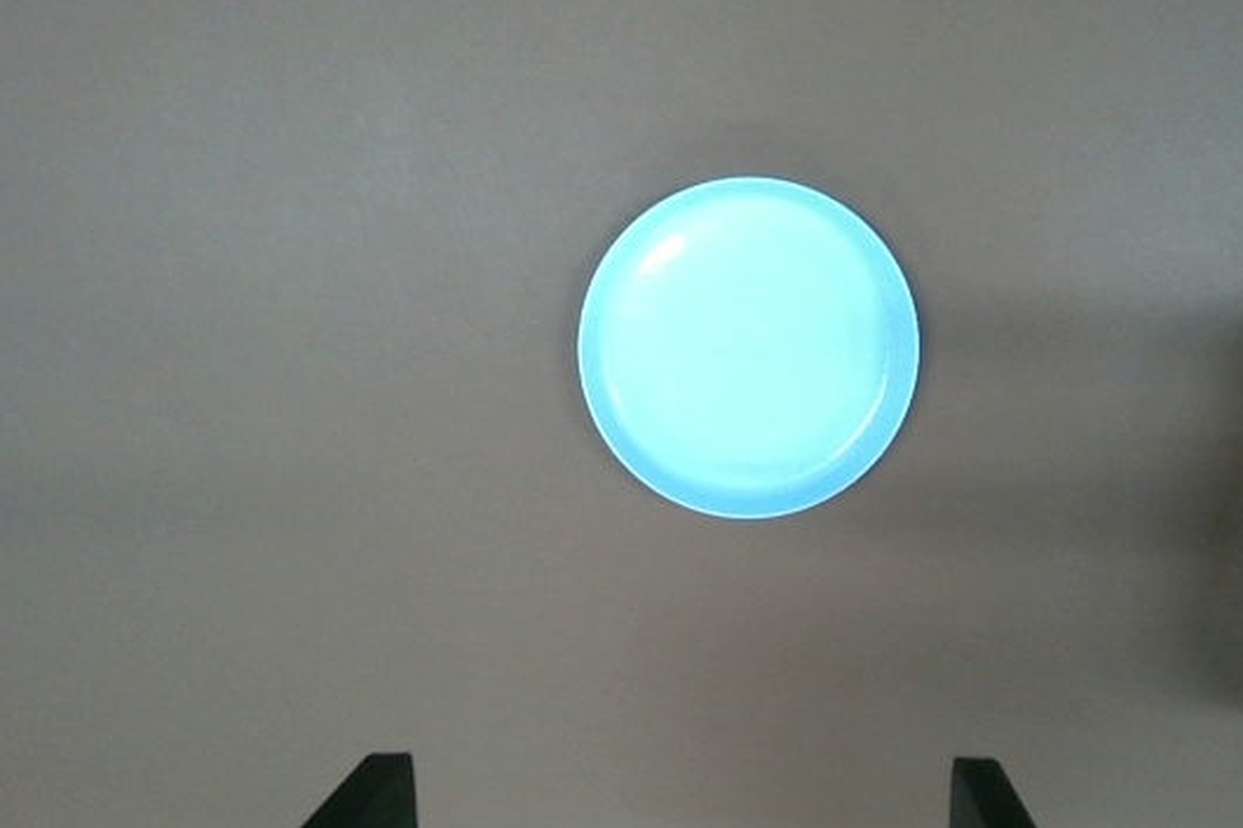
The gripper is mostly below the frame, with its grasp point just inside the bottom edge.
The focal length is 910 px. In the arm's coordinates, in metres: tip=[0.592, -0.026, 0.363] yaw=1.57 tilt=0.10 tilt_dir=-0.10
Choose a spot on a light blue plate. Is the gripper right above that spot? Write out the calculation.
Light blue plate: pixel (749, 327)
Where the gripper would land: (727, 456)
Gap right in the picture ≈ 0.013 m
Gap up in the picture ≈ 0.074 m
Picture right, in the arm's axes = (cos(yaw), sin(yaw)) = (cos(1.57), sin(1.57)) = (0.001, 1.000)
Picture up, in the arm's axes = (-sin(yaw), cos(yaw)) = (-1.000, 0.001)
Move = gap right × picture right + gap up × picture up = 0.013 × (0.001, 1.000) + 0.074 × (-1.000, 0.001) = (-0.074, 0.013) m
Target = tip + move = (0.592, -0.026) + (-0.074, 0.013) = (0.518, -0.013) m
Distance to move = √((-0.074)² + 0.013²) = 0.075 m
Lined up (within 0.02 m)? 0.075 ≥ 0.02, so no
